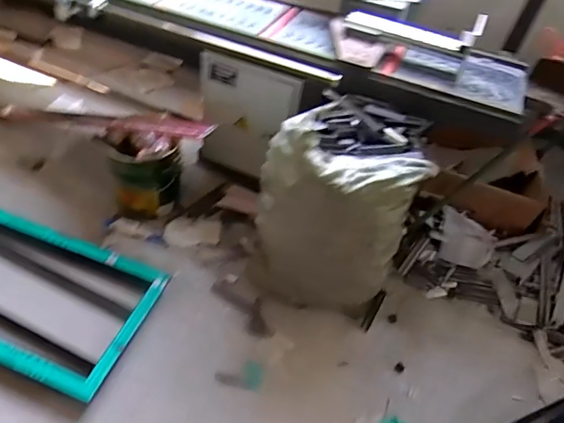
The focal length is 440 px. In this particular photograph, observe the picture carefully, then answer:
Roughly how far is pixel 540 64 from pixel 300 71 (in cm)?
81.3

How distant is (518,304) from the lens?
1.785m

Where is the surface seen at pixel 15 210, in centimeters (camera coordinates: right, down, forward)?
(-112.4, -0.4, 180.5)

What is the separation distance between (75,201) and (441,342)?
61.44 inches

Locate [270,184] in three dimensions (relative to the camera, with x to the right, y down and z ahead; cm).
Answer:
(-3.9, -8.7, 141.2)

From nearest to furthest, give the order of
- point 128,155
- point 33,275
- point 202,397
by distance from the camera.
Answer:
1. point 202,397
2. point 33,275
3. point 128,155

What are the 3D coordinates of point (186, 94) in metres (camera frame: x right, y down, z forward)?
(-0.515, -0.634, 2.374)

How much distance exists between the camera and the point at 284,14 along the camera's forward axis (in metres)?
1.741

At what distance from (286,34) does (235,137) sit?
48.1cm

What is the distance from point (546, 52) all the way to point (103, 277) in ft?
6.082

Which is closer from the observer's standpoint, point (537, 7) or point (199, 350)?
point (199, 350)

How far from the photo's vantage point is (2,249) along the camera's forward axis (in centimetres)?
159.2

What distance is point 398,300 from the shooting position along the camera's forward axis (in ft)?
5.682

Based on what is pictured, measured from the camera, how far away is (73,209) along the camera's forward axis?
1816mm

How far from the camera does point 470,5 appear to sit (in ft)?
5.590

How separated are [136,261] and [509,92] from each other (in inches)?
54.31

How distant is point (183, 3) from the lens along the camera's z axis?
5.595 ft

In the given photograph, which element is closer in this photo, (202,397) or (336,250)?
(202,397)

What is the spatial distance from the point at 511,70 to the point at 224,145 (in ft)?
3.756

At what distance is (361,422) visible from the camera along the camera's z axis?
1405 mm

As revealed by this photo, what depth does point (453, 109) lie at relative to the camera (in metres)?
2.124

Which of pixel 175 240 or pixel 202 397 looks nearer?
pixel 202 397

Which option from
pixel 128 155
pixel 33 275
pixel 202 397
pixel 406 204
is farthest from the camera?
pixel 128 155
